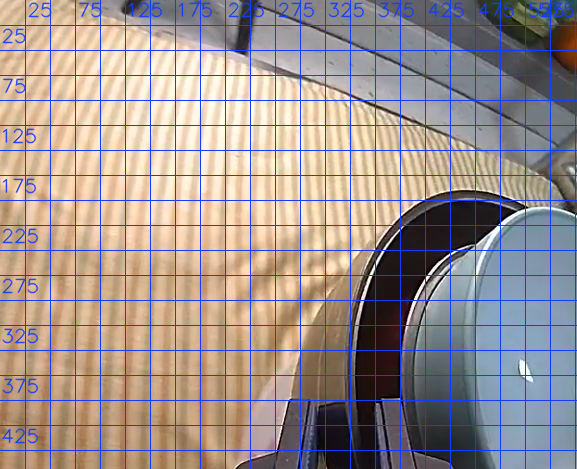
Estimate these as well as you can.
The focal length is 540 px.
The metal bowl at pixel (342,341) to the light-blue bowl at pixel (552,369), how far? 6.6 centimeters
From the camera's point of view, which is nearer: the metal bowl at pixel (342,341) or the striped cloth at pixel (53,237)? the metal bowl
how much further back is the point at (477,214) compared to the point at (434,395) 5.0 centimeters
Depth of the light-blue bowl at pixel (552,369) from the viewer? 13.8 centimeters
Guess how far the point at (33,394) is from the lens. 20.7 centimeters
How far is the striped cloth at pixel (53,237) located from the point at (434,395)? 20.6 centimeters
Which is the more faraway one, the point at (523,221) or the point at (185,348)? the point at (185,348)
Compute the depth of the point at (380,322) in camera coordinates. 13.4 centimeters
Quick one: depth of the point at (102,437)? 21.0 centimeters
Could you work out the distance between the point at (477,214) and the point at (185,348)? 15.2 centimeters
